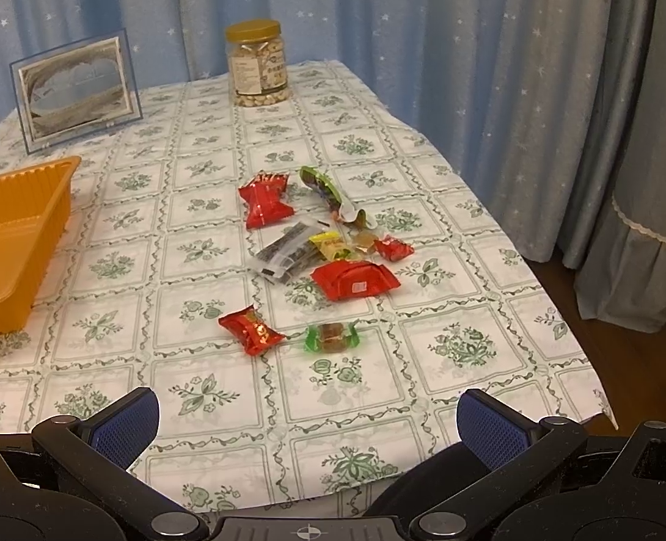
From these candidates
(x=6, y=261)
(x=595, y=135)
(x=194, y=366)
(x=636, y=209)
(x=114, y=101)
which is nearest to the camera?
(x=194, y=366)

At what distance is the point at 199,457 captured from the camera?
0.283 meters

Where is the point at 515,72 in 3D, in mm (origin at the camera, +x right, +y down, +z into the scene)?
(532, -571, 1158)

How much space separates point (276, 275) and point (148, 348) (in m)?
0.127

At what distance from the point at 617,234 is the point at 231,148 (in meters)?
1.179

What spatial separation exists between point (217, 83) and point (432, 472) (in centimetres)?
86.2

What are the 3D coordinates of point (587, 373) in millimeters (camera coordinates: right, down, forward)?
(205, 80, 319)

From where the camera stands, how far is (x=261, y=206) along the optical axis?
0.469 m

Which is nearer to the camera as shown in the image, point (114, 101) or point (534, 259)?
point (114, 101)

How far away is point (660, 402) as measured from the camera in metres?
1.115

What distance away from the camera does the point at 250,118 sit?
703 mm

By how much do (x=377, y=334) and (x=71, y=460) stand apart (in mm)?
310

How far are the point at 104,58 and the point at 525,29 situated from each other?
3.481 feet

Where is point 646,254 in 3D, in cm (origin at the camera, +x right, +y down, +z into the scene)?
(95.1, -5.5, 115.1)

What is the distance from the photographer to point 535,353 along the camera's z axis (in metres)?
0.338

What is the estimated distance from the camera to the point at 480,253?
43.5 centimetres

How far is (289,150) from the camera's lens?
2.003ft

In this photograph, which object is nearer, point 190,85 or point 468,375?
point 468,375

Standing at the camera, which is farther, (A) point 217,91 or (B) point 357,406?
(A) point 217,91

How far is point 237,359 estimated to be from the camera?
348 mm

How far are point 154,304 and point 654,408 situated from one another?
4.624 ft

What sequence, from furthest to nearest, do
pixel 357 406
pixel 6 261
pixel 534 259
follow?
pixel 534 259 → pixel 6 261 → pixel 357 406

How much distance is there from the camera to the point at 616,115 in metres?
1.117
